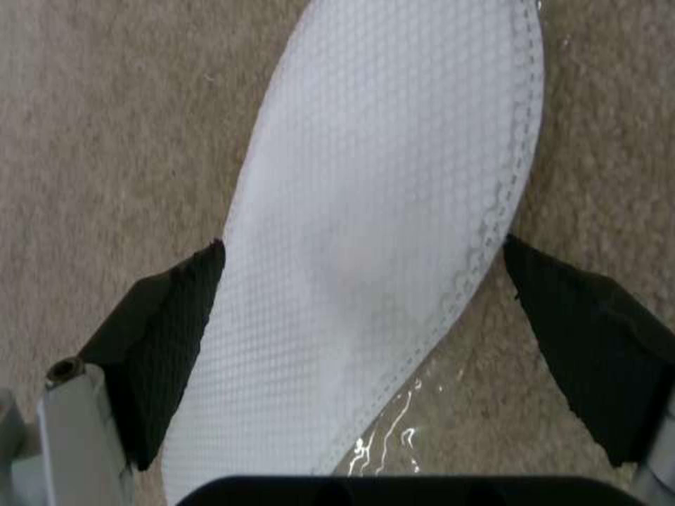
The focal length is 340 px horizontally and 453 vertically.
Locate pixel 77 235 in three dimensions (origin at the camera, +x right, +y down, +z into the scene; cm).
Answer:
(-20.6, -1.0, 26.9)

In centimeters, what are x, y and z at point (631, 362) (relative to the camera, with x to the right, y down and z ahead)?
(6.3, 1.8, 7.2)

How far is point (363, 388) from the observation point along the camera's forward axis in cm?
12.7

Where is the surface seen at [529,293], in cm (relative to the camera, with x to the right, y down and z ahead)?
(5.9, 0.9, 10.5)

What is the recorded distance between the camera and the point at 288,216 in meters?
0.14

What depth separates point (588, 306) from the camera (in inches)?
3.25

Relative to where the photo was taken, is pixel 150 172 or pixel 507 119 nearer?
pixel 507 119

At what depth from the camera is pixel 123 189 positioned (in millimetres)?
241

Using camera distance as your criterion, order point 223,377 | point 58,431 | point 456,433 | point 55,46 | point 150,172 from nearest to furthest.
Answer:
point 58,431 → point 456,433 → point 223,377 → point 150,172 → point 55,46

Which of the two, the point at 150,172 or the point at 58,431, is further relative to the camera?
the point at 150,172

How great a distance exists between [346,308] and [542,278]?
6.4cm

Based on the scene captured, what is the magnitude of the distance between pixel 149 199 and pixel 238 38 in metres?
0.10

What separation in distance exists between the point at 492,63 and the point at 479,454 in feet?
0.33

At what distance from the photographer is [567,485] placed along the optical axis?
4.8 cm

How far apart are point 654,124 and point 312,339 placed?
0.12 meters

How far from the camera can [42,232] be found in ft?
0.97

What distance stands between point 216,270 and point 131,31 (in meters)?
0.20

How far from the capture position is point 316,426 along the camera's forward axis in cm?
13.7

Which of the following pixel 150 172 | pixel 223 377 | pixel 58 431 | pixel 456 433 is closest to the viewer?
pixel 58 431

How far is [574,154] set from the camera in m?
0.11

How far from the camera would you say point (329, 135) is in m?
0.13

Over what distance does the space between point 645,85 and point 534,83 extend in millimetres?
35

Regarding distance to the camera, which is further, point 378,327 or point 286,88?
point 286,88
